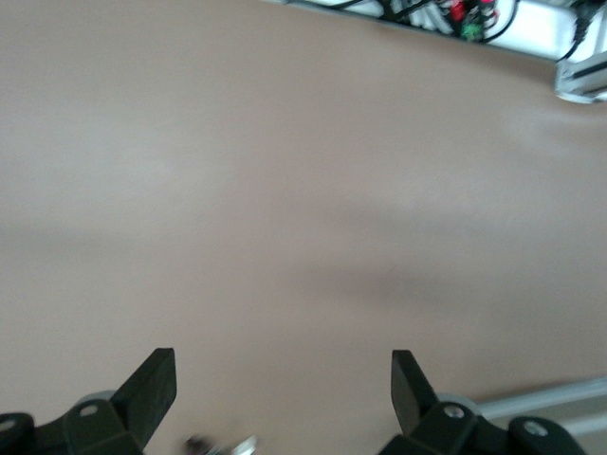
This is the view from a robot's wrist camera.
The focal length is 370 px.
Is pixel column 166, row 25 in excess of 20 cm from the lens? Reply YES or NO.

YES

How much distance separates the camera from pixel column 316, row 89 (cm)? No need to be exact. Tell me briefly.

It's roughly 47 cm from the lens.

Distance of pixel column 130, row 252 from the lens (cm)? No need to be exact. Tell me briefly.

47 cm or so.

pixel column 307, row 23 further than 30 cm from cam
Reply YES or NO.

YES

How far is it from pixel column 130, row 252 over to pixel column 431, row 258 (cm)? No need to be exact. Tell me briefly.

40 cm or so.

